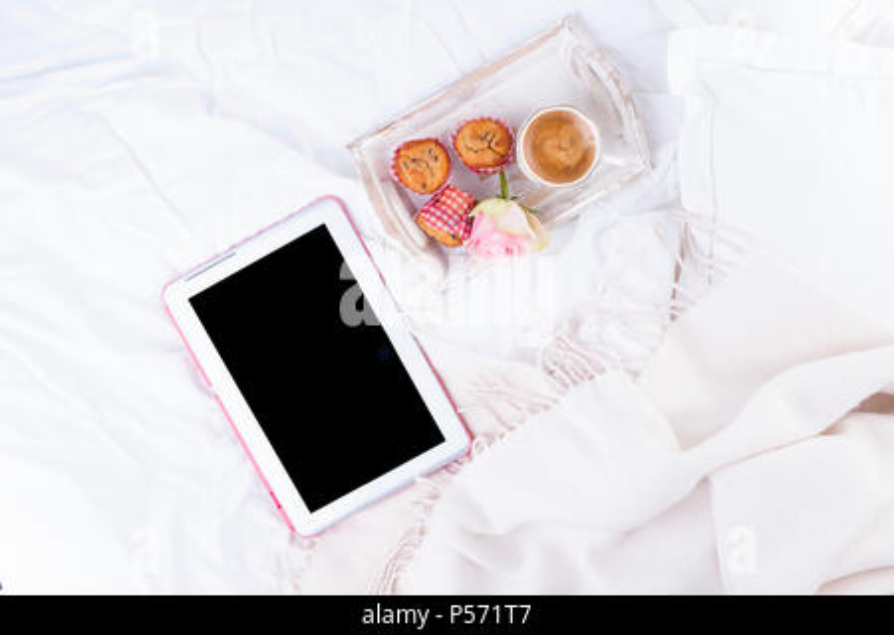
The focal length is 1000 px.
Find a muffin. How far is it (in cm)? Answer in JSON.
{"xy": [447, 217], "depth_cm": 83.6}
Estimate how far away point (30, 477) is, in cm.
89.5
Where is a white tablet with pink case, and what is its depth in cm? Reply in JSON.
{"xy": [314, 368], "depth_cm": 87.2}
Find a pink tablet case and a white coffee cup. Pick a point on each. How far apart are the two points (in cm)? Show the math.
Pink tablet case: pixel (205, 374), depth: about 87.6 cm
White coffee cup: pixel (523, 145), depth: about 83.9 cm
Offset across the image: about 33.7 cm
Depth offset = 87.6 - 83.9 = 3.7 cm
Distance = sqrt(offset across the image^2 + depth offset^2) = sqrt(33.7^2 + 3.7^2) = 33.9 cm
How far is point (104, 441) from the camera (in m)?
0.891
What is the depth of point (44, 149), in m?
0.893
